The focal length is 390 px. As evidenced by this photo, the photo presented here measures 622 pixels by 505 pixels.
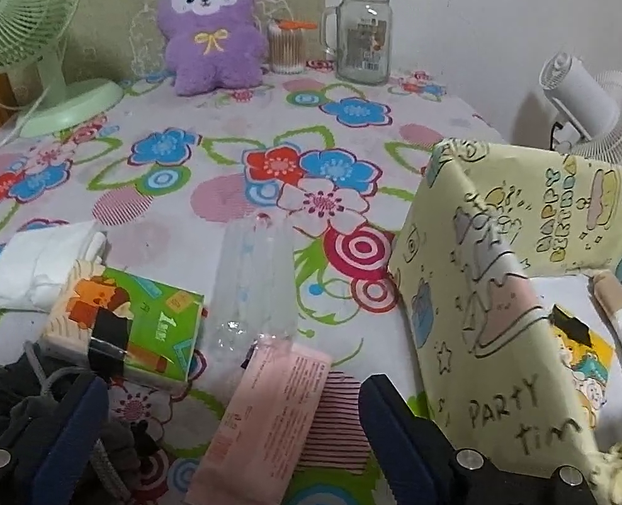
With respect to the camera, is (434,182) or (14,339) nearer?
(434,182)

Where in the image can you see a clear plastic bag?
[254,279]

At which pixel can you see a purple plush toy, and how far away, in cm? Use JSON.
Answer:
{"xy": [211, 28], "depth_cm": 43.7}

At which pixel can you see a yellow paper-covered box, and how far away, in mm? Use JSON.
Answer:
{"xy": [519, 298], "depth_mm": 105}

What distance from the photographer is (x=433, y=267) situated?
6.77 inches

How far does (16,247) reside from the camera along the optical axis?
8.58 inches

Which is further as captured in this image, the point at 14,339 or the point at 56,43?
the point at 56,43

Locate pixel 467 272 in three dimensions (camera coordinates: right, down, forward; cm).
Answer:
(5.9, 0.7, 13.7)

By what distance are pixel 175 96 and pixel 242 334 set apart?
403mm

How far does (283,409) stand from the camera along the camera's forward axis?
0.560ft

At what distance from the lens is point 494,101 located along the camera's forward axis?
71.3 cm

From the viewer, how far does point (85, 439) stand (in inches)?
3.12

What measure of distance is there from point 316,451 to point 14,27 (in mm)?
495

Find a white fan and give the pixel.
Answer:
(600, 109)

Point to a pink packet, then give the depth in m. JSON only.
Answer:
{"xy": [267, 444], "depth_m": 0.158}

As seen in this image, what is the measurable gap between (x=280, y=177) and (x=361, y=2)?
307 mm

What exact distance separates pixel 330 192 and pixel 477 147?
153mm

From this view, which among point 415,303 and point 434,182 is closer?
point 434,182

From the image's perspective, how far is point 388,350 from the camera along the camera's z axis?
205 mm

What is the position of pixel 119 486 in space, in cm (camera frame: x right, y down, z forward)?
(-7.1, 9.2, 11.8)

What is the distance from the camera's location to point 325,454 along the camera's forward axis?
0.16 m

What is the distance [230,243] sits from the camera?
0.838 feet
